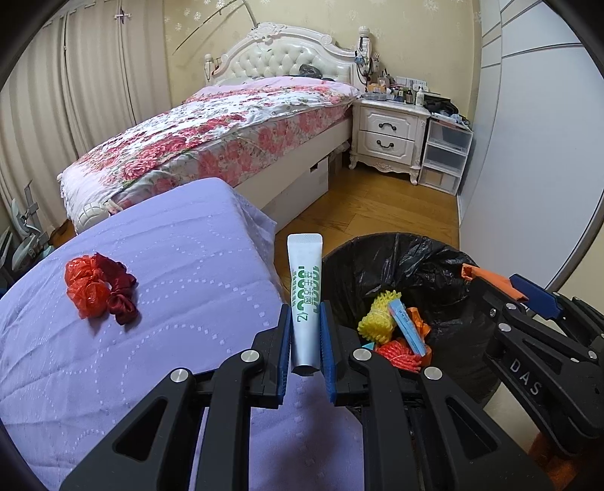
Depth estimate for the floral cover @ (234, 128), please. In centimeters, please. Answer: 65.3
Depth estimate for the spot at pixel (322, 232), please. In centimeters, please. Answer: 117.8
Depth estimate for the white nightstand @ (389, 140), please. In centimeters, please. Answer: 137.9
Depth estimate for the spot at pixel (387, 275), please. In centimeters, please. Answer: 31.4
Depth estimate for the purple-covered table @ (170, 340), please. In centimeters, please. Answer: 14.3
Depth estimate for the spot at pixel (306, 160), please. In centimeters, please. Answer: 112.5
